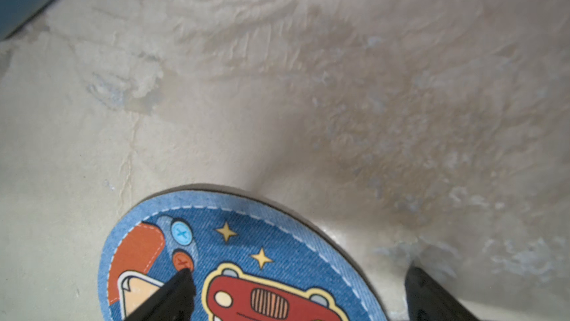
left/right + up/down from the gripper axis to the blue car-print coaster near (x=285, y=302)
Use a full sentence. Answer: The alignment correction needed for the blue car-print coaster near (x=285, y=302) in the gripper's frame is 0.8 centimetres to the left and 2.4 centimetres down.
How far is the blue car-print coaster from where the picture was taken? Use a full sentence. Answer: The depth of the blue car-print coaster is 11.4 centimetres.
